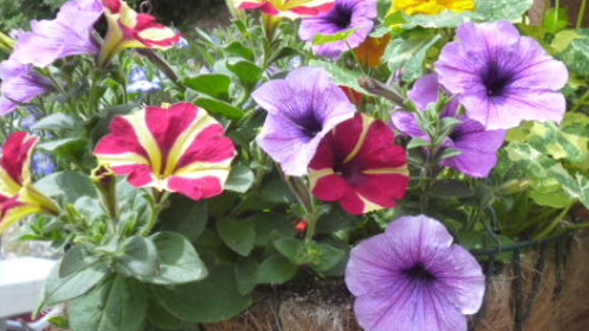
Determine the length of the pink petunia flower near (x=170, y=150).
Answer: 6.4cm
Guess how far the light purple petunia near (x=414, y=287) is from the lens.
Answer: 59.5cm
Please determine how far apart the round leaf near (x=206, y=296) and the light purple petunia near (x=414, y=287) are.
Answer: 10.7cm
